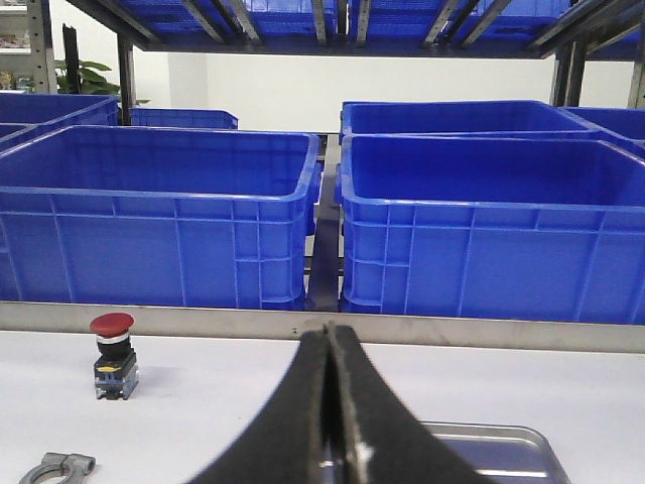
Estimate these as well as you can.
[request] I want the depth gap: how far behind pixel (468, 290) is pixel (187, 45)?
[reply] 71.0 inches
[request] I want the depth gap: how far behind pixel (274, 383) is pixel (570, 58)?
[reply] 62.5 inches
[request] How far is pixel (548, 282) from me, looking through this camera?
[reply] 22.4 inches
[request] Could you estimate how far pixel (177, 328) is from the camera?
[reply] 23.9 inches
